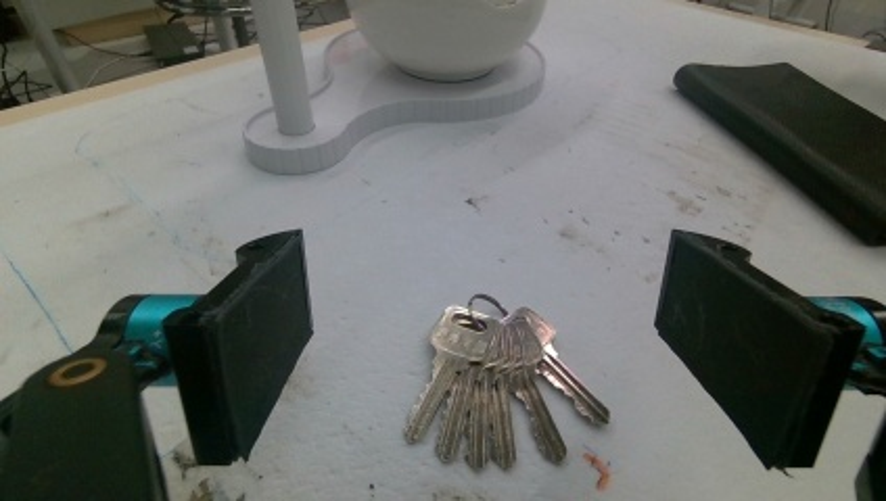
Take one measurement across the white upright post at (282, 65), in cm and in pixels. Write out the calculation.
Physical span ≈ 2.0 cm
Opposite edges: (265, 69), (304, 62)
Apparent span = √((304 - 265)² + (69 - 62)²) = 40 px
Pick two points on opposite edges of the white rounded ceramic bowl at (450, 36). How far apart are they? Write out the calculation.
Physical span ≈ 10.5 cm
Opposite edges: (366, 40), (527, 40)
Apparent span = 527 - 366 = 161 px
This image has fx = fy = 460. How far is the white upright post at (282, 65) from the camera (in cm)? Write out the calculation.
Distance = focal length × physical span / apparent span = 460 × 2.0 / 40 = 23.0 cm
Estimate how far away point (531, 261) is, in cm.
20.6
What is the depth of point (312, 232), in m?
0.21
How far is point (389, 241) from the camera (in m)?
0.21
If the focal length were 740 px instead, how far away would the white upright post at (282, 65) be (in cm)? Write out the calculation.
Distance = focal length × physical span / apparent span = 740 × 2.0 / 40 = 37.0 cm
